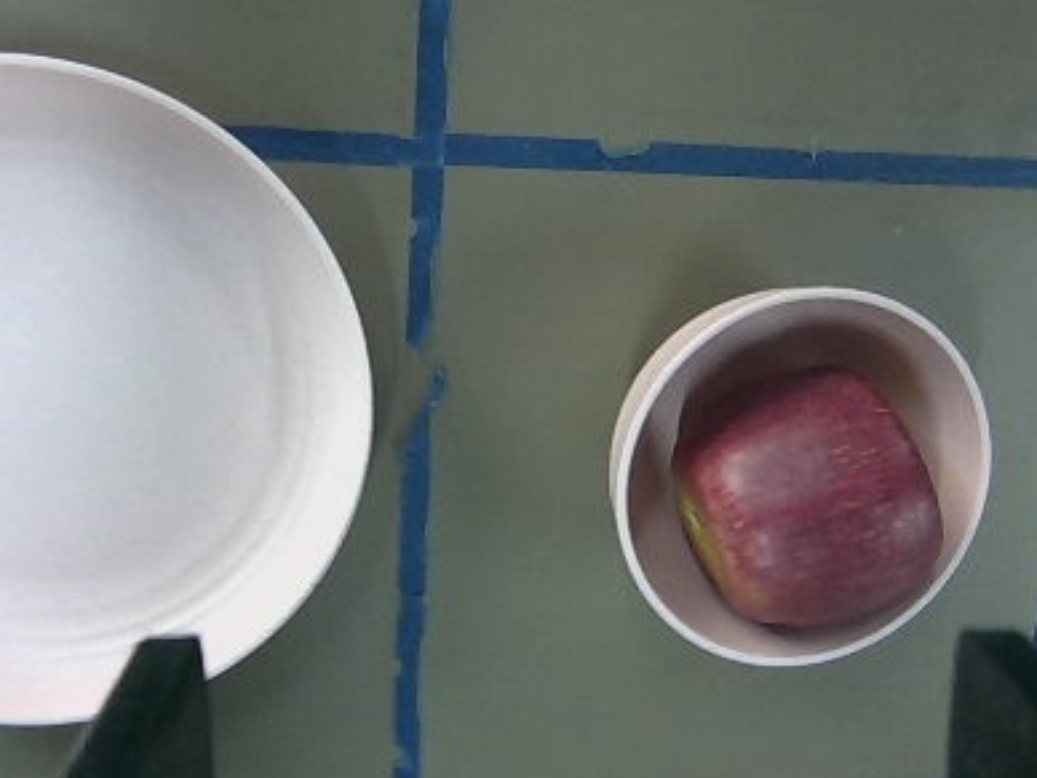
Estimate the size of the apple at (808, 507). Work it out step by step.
True span ≈ 7.6 cm
Edges: (766, 379), (845, 618)
Apparent span = sqrt((845 - 766)^2 + (618 - 379)^2) = 252 px
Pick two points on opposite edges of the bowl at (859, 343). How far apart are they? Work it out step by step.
True span ≈ 11.7 cm
Edges: (800, 290), (800, 664)
Apparent span = 664 - 290 = 374 px
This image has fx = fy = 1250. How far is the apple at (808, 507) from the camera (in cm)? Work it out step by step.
Depth = focal length * true span / apparent span = 1250 * 7.6 / 252 = 37.7 cm
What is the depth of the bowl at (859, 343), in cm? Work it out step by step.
Depth = focal length * true span / apparent span = 1250 * 11.7 / 374 = 39.1 cm
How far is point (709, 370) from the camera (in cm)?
40.7
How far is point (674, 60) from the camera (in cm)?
39.3
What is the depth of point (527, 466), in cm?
42.0
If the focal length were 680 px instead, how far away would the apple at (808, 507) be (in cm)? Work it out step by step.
Depth = focal length * true span / apparent span = 680 * 7.6 / 252 = 20.5 cm
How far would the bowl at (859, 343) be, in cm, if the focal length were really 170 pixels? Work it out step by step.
Depth = focal length * true span / apparent span = 170 * 11.7 / 374 = 5.3 cm
